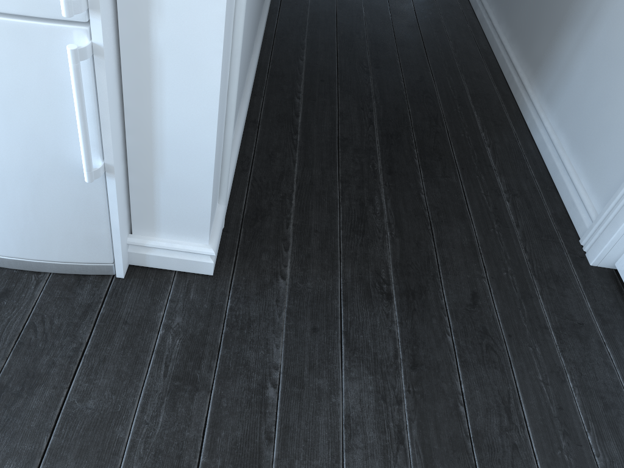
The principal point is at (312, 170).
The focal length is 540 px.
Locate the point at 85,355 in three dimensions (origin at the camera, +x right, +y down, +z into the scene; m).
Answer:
(-0.59, 0.48, 1.40)

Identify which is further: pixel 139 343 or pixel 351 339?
pixel 351 339

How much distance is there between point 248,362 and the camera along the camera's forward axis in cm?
146

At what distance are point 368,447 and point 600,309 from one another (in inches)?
39.1

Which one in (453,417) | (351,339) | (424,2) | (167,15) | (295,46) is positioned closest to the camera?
(167,15)

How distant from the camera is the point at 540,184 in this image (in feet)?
7.55

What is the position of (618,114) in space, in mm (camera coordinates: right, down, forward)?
(1141, -208, 1999)

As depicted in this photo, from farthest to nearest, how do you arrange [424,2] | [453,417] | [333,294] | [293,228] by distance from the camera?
[424,2], [293,228], [333,294], [453,417]

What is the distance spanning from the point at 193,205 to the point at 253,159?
0.64m

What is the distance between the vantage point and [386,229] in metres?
1.94

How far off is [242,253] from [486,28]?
7.84 feet

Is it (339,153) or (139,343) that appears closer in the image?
(139,343)

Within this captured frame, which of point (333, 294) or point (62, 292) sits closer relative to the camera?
point (62, 292)

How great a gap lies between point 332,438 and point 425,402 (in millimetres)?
286

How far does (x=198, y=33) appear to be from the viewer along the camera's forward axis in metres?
1.15

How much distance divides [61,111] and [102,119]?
85mm

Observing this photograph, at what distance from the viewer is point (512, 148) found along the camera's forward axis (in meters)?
2.47

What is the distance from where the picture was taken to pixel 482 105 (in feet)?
8.91

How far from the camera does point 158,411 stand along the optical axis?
1.33 metres

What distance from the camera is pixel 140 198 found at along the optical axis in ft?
4.84

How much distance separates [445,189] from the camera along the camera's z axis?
2.16 m

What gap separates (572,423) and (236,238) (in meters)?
1.13

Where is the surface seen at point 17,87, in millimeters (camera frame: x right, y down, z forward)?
(-627, -176, 1141)
